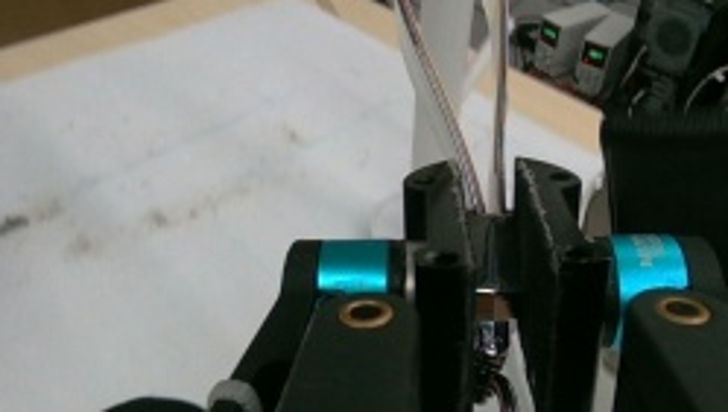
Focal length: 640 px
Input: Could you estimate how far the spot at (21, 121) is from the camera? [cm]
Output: 41.7
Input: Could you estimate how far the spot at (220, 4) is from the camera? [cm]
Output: 58.4
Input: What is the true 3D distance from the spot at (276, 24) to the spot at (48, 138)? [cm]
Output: 19.6
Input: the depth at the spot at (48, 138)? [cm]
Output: 40.3
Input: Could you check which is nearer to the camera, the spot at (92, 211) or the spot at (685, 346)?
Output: spot at (685, 346)
